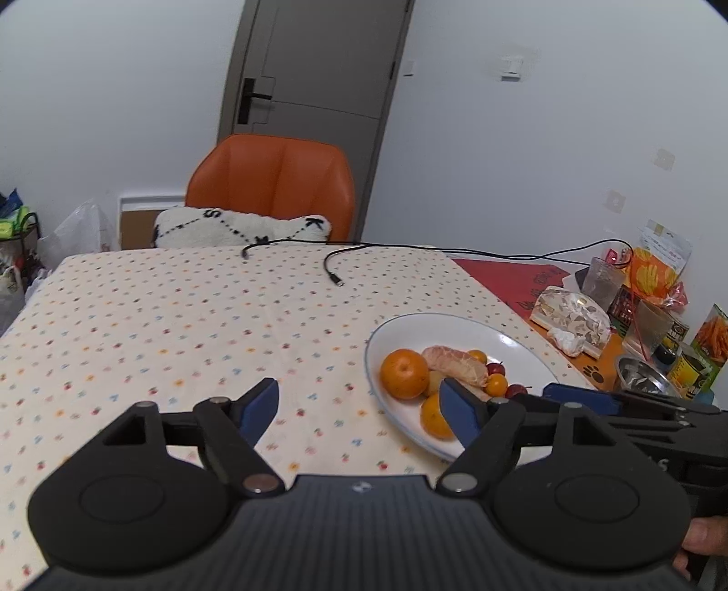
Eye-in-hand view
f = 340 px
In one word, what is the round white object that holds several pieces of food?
Bowl
The dotted tablecloth seen at (x=182, y=318) — depth? (Unit: m) Round it. Tell me briefly.
It's roughly 0.34 meters from the lens.
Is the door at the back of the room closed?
Yes, it's closed.
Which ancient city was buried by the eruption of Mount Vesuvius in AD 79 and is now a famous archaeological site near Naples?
The city was Pompeii.
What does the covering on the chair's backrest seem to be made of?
It seems to be made of leather or imitation leather.
